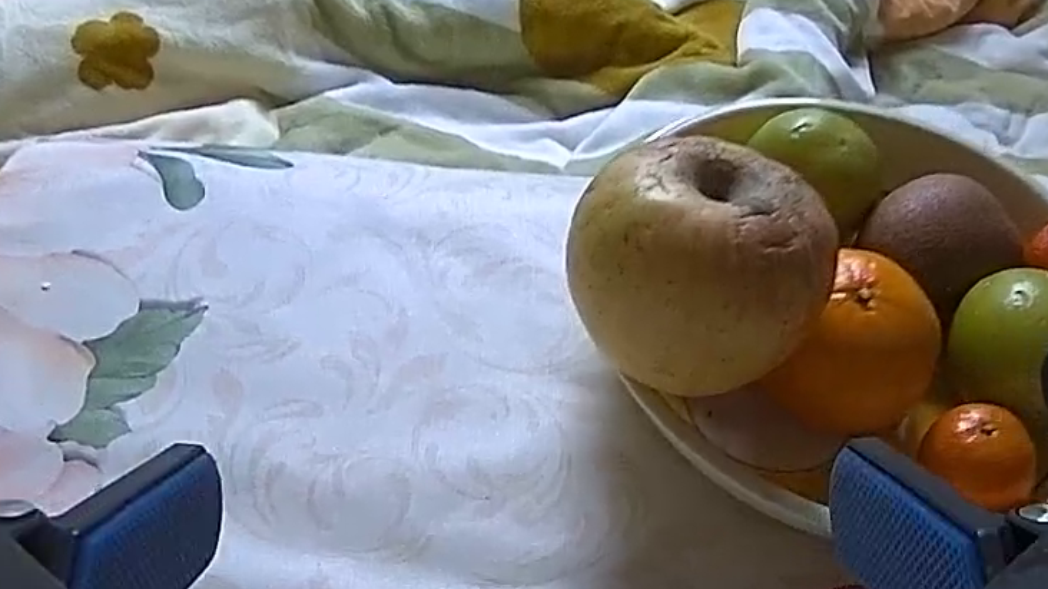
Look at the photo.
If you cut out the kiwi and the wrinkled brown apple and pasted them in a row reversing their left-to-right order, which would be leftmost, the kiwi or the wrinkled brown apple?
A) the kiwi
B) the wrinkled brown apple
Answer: A) the kiwi
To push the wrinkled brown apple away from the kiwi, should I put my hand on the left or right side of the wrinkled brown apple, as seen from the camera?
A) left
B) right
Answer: B) right
